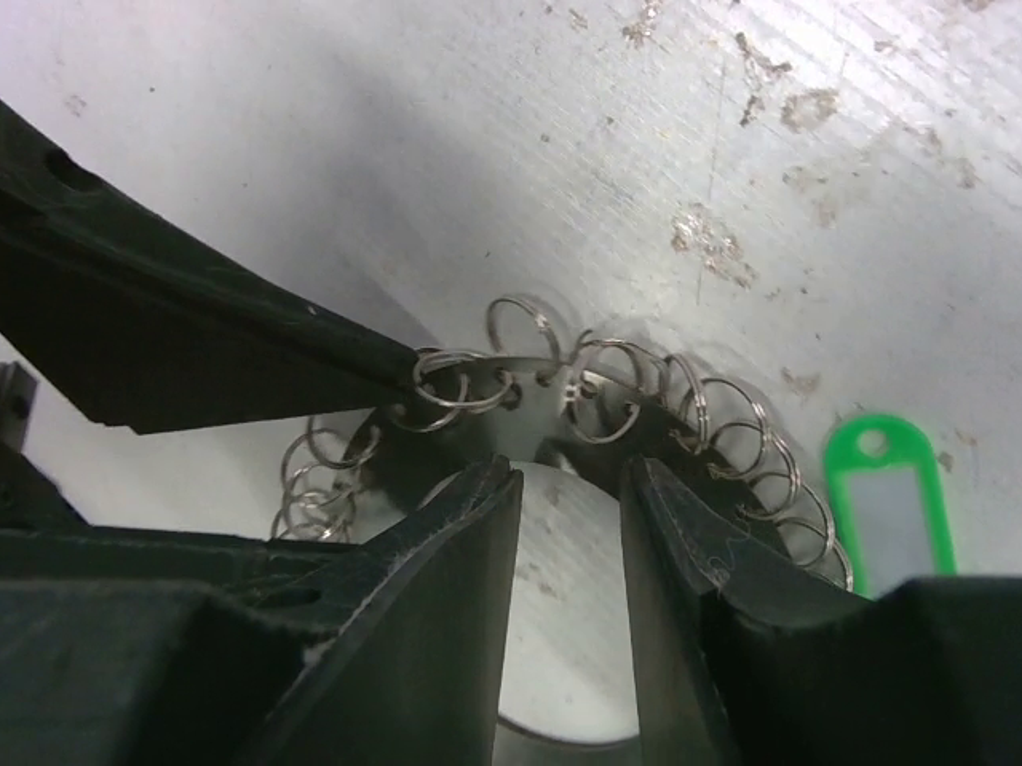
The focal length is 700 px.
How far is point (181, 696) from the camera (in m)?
0.035
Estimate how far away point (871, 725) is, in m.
0.035
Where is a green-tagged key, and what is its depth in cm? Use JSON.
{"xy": [887, 511], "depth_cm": 14.8}
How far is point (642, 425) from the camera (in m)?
0.163
